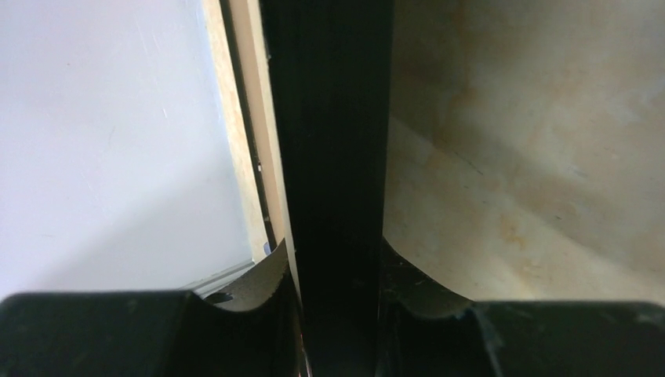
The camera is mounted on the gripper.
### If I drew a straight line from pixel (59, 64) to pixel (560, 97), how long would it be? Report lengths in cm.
It's about 56.7 cm.

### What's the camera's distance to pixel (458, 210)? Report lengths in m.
Roughly 0.165 m from the viewpoint.

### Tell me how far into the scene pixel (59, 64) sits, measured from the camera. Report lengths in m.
I'd say 0.442 m.

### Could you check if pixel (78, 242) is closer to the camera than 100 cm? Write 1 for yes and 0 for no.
1

